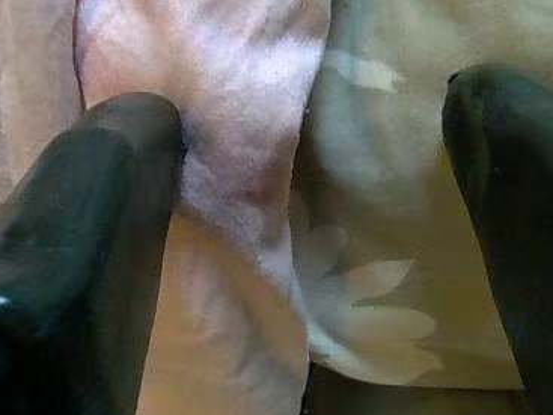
From where the picture was taken, pixel x=419, y=52 is about 10.2 cm away.
Pixel x=389, y=27 and pixel x=246, y=204 are 4.0 cm apart.
Between pixel x=442, y=104 and pixel x=232, y=221, the distance is 4.2 cm.
The depth at pixel x=56, y=53 is 10.8 cm.
From the viewpoint of this photo, pixel x=288, y=298 is 11.9 cm away.
